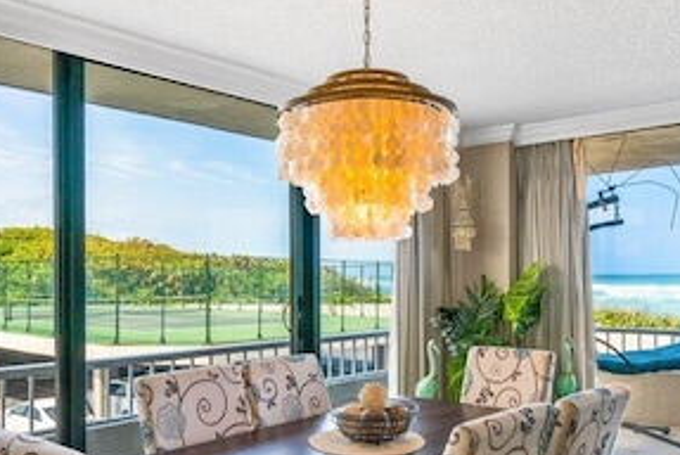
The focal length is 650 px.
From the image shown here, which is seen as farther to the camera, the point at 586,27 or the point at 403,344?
the point at 403,344

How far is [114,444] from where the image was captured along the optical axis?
351cm

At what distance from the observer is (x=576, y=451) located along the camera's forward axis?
1.72 meters

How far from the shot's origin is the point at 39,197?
9.72 feet

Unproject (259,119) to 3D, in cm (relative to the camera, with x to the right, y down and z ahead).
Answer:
(-48, -64, 398)

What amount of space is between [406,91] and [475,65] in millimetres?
1546

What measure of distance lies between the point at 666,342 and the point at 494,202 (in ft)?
6.46

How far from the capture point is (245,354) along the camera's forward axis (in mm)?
4150

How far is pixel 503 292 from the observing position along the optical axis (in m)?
4.77

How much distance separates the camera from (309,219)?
4140mm

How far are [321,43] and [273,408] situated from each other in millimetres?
1728

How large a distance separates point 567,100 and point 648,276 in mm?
1714

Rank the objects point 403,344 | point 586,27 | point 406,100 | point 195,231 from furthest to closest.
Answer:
point 403,344, point 195,231, point 586,27, point 406,100

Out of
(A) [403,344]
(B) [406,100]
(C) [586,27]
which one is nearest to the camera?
(B) [406,100]

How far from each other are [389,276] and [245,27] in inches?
94.8

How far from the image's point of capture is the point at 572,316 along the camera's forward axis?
4.50 metres

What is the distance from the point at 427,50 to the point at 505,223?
6.41 feet

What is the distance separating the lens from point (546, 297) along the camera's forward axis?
4.61 metres

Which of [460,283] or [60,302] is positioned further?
[460,283]

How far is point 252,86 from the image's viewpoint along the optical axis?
3.70m

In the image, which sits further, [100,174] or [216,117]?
[216,117]

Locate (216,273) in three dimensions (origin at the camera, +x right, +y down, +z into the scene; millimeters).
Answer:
(-696, 277, 3723)

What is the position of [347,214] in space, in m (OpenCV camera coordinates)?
(0.03, -0.04, 2.20)
